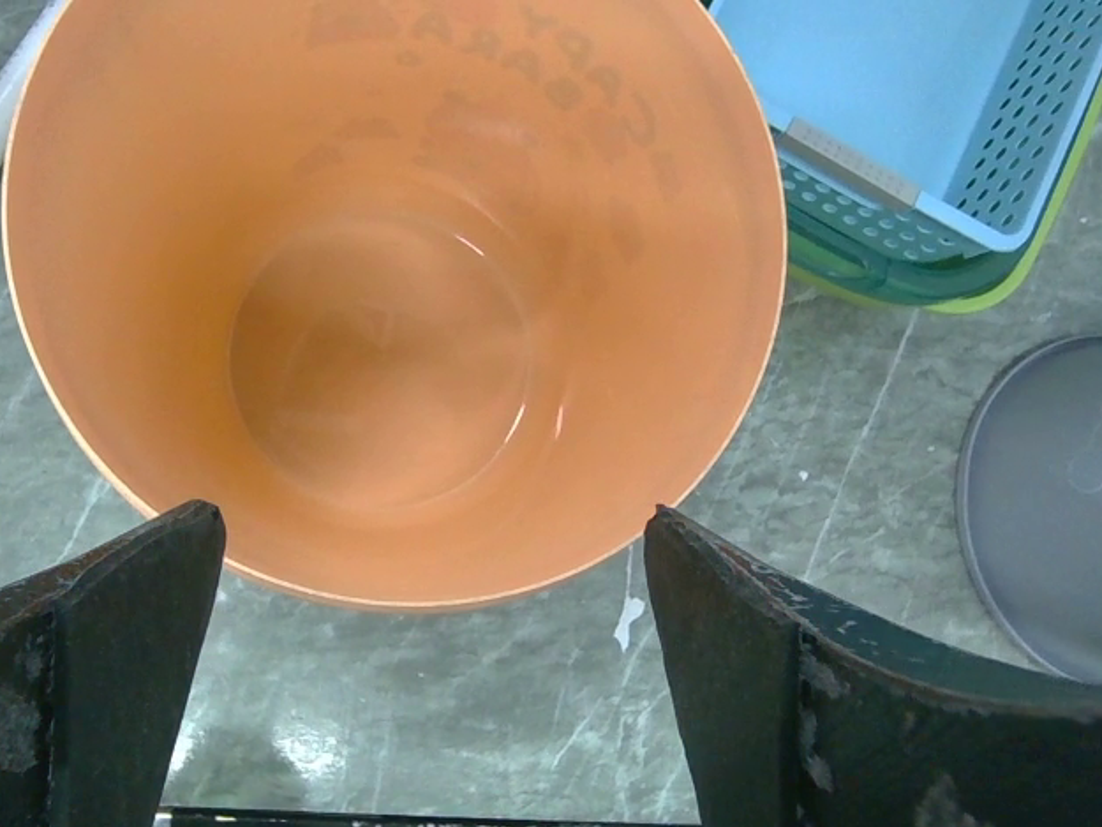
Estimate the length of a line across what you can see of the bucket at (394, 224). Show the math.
True span ≈ 22.6 cm
Edges: (16, 305), (778, 305)
Span in pixels = 778 − 16 = 762 px
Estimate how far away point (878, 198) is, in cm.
40.6
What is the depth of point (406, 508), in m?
0.459
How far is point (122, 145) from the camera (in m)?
0.260
